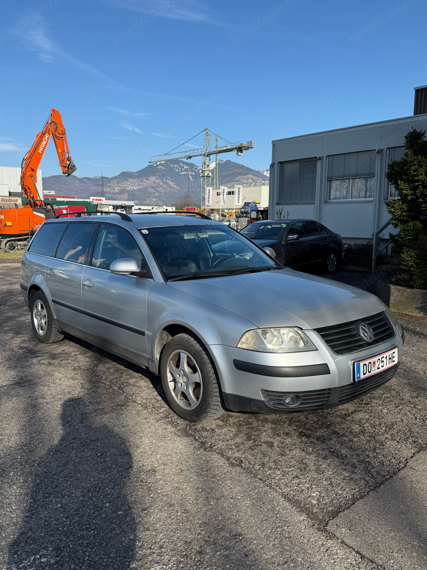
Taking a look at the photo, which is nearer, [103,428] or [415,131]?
[103,428]

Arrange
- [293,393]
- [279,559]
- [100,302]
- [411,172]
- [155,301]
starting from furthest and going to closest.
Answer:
1. [411,172]
2. [100,302]
3. [155,301]
4. [293,393]
5. [279,559]

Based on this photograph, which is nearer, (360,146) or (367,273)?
(367,273)

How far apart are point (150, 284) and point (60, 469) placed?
164cm

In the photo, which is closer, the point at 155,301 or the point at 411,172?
the point at 155,301

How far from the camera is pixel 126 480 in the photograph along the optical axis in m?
2.84

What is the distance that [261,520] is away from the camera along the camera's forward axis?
248cm

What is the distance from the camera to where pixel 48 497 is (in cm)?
266

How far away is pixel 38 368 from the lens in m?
5.03

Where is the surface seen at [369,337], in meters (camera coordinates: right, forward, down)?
(1.19, 3.43, 0.40)

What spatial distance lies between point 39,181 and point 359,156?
59.0m

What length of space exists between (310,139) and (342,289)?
14007 mm

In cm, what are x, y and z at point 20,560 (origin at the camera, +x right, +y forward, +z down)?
(-94, 217, 134)

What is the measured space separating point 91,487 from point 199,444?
858mm

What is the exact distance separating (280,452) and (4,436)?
210 centimetres

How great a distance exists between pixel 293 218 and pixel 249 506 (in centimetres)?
1618

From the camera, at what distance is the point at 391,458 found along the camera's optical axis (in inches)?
122

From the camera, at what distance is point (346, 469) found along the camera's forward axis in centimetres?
297

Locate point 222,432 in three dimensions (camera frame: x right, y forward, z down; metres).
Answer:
(0.07, 3.49, 1.15)

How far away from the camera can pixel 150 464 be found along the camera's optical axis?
303 cm

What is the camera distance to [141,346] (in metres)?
4.00

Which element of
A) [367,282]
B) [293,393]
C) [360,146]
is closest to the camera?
[293,393]

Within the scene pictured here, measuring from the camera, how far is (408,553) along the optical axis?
7.35ft
